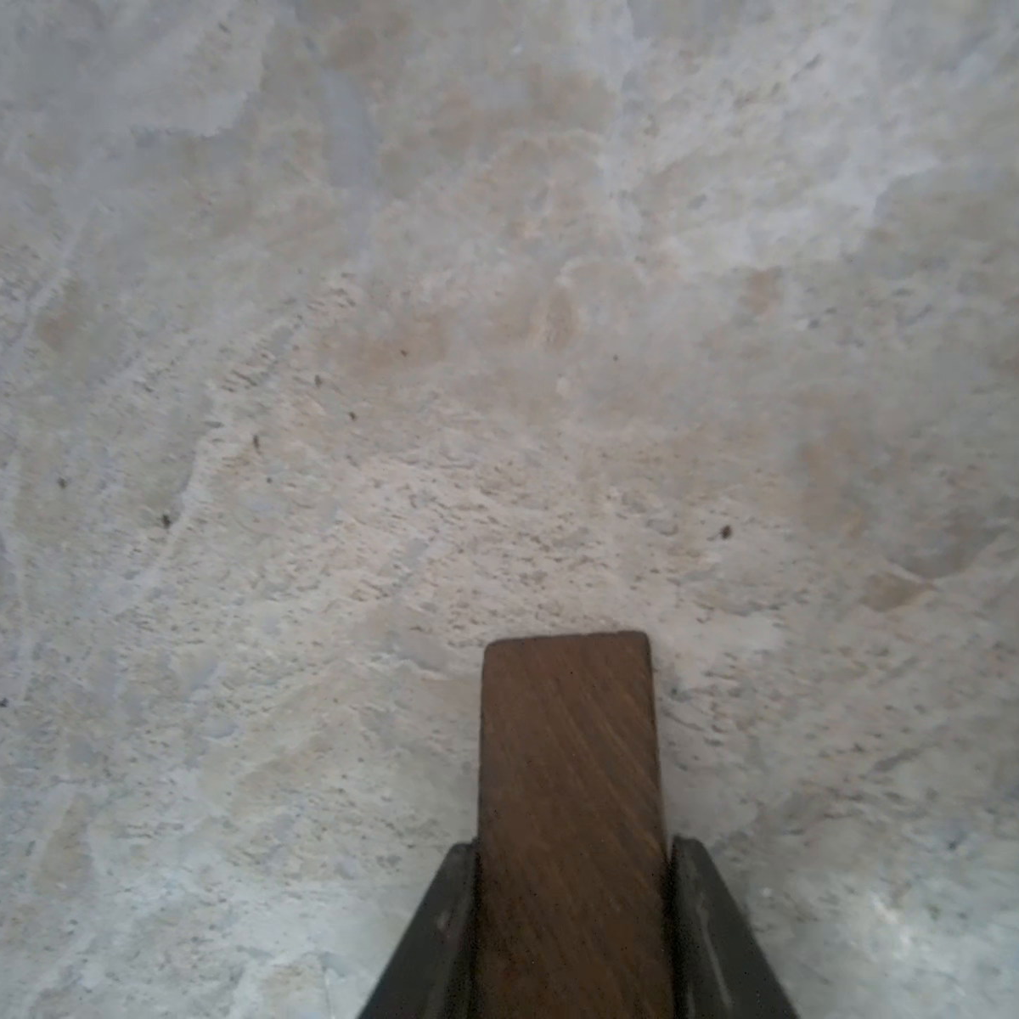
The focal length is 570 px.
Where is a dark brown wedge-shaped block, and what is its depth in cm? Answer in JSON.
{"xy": [569, 825], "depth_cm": 9.2}
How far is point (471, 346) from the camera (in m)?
0.10
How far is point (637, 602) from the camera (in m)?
0.10
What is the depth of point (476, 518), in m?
0.10
